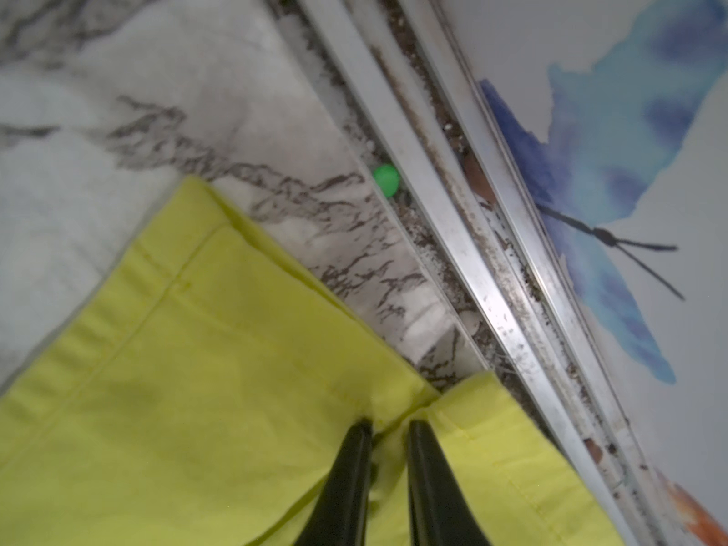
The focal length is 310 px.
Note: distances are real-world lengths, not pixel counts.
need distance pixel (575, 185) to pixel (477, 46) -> 61 millimetres
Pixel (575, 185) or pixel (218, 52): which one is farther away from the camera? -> Pixel (575, 185)
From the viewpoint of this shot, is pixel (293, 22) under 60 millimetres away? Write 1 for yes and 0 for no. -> 0
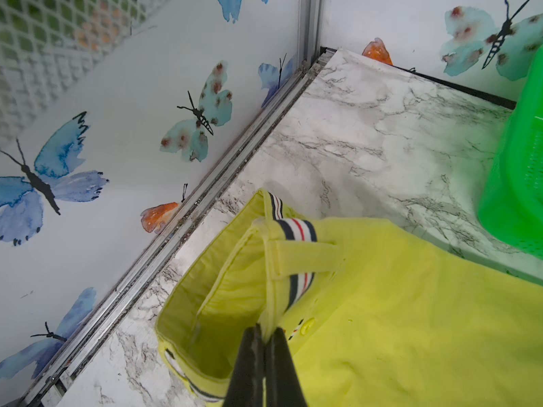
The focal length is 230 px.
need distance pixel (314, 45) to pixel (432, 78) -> 213 millimetres
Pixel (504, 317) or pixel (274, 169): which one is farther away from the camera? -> Pixel (274, 169)
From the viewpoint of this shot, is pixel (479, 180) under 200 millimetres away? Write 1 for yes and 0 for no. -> 0
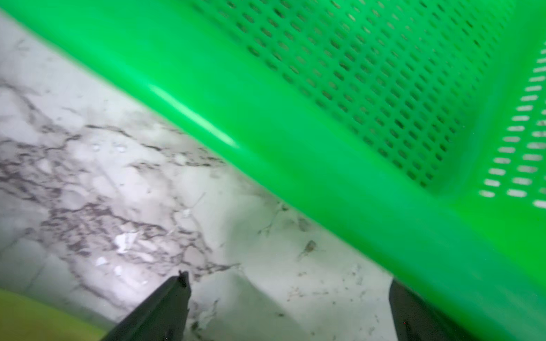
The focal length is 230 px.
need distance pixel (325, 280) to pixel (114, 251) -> 112 millimetres
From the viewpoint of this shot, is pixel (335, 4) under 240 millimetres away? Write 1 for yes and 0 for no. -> 1
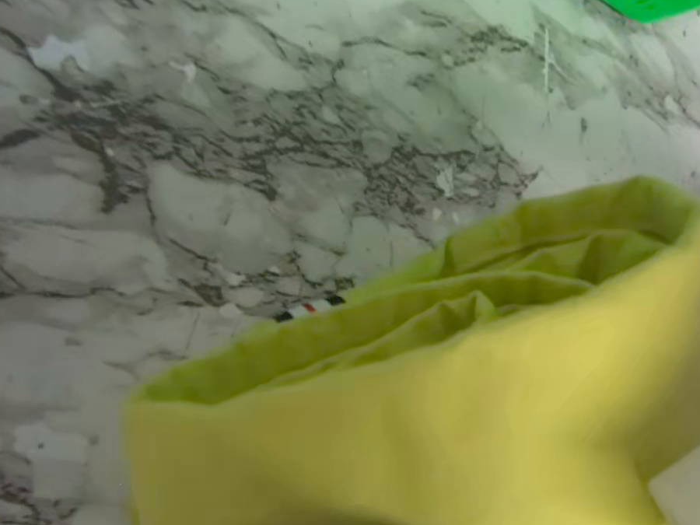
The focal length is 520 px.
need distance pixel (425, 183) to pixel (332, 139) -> 39 millimetres
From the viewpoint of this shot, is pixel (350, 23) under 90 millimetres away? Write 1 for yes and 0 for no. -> 0
